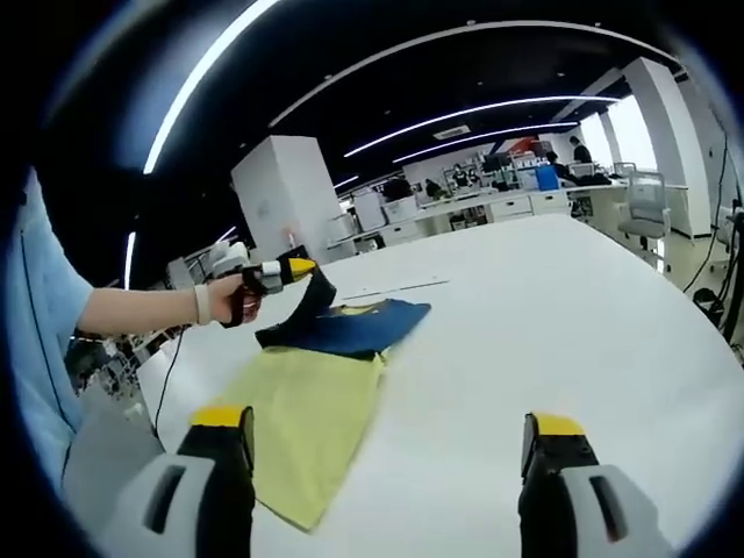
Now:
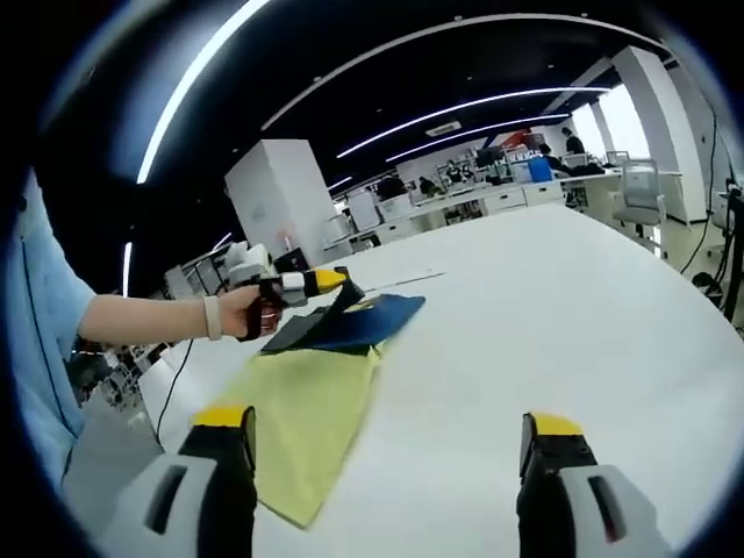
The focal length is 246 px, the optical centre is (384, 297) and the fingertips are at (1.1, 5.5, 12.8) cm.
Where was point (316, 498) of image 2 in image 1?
[320, 502]
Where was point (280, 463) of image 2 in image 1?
[281, 465]
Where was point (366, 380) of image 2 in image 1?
[372, 386]
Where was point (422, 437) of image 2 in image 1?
[427, 445]
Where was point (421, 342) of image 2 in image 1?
[426, 350]
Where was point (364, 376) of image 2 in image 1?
[369, 381]
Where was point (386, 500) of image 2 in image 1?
[391, 505]
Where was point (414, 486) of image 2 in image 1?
[419, 492]
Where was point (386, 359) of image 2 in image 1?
[391, 366]
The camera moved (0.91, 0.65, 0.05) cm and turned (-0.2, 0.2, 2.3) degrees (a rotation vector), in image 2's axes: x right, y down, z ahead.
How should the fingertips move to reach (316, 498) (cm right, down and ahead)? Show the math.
In image 1: (320, 502)
Lens distortion: too large to triangulate
Estimated depth ≈ 14.7 cm
Right of the camera ≈ -5.6 cm
Down from the camera ≈ 16.5 cm
Offset = (right, down, depth) − fingertips = (-5.6, 16.5, 14.7) − (1.1, 5.5, 12.8) = (-6.7, 11.0, 1.9) cm
Between the fingers? no
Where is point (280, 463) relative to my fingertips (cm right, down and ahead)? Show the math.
In image 1: (281, 465)
Lens distortion: too large to triangulate
Estimated depth ≈ 19.1 cm
Right of the camera ≈ -10.4 cm
Down from the camera ≈ 16.7 cm
Offset = (right, down, depth) − fingertips = (-10.4, 16.7, 19.1) − (1.1, 5.5, 12.8) = (-11.5, 11.2, 6.3) cm
Between the fingers? no
